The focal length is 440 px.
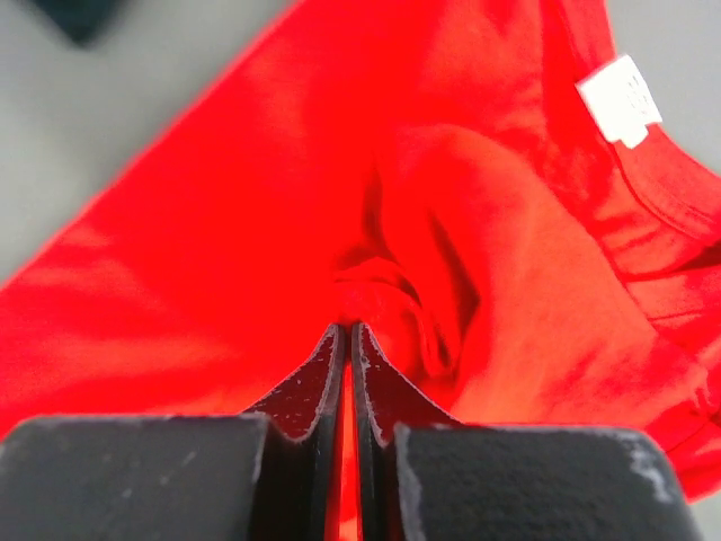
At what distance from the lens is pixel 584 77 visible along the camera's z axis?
167mm

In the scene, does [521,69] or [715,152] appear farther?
[715,152]

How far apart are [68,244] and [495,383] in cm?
17.5

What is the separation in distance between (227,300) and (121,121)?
0.078 meters

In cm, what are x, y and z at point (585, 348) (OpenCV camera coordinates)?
(9.6, 3.2, 18.7)

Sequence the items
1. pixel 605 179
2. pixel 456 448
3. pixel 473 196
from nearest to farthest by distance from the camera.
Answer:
1. pixel 456 448
2. pixel 473 196
3. pixel 605 179

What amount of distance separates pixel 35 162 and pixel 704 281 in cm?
27.8

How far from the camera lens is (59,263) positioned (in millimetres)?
170

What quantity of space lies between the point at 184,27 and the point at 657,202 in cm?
20.2

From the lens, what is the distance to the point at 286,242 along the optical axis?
17.6 centimetres

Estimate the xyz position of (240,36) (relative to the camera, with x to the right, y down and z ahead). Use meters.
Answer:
(-0.044, -0.087, 0.161)

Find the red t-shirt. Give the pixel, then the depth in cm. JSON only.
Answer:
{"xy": [366, 301], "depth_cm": 17.7}

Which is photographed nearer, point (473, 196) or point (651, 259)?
point (473, 196)

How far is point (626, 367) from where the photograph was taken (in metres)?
0.192

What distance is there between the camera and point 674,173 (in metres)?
0.186

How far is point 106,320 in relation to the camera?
17.6 cm

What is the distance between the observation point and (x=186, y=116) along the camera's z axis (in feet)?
0.531

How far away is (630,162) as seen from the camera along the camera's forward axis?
180 millimetres
